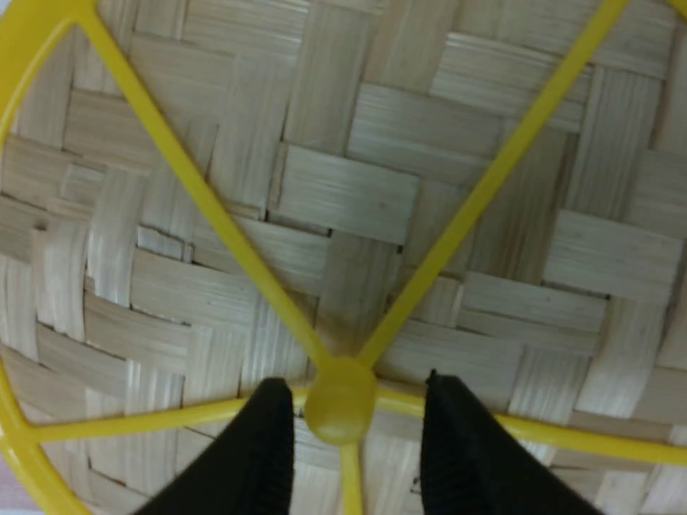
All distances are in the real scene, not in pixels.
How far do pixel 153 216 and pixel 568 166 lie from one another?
0.087 m

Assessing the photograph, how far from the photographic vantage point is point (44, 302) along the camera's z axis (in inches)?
6.16

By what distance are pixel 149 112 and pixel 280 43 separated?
0.103 feet

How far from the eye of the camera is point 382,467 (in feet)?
0.477

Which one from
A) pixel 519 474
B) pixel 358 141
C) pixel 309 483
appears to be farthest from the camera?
pixel 309 483

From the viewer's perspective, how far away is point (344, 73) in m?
0.129

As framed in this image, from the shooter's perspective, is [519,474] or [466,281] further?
[466,281]

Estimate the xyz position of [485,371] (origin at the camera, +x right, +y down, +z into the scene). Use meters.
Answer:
(0.030, 0.024, 0.136)

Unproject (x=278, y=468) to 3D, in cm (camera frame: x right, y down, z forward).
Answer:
(-1.0, 3.2, 9.7)

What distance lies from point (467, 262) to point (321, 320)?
0.106 feet

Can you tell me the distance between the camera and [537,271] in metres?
0.131

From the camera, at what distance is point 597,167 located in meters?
0.128

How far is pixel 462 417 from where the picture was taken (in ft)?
0.320

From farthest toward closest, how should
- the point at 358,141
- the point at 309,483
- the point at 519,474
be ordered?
the point at 309,483
the point at 358,141
the point at 519,474

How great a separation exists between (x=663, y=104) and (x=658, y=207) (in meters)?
0.020

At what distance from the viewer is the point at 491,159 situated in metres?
0.128

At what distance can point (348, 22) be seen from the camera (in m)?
0.128

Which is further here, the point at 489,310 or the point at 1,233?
the point at 1,233

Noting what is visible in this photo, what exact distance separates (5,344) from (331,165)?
3.96 inches

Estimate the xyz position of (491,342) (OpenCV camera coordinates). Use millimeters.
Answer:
(31, 18, 134)

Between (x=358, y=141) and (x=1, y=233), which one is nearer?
(x=358, y=141)

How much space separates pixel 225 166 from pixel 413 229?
0.136 ft

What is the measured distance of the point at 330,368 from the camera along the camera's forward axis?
0.128 meters
